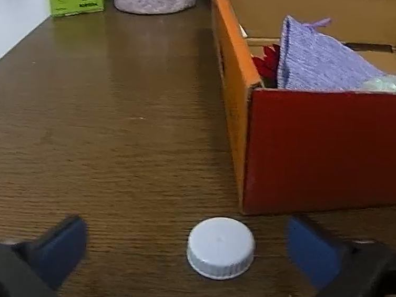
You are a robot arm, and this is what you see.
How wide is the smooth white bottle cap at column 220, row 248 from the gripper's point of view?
2.9 cm
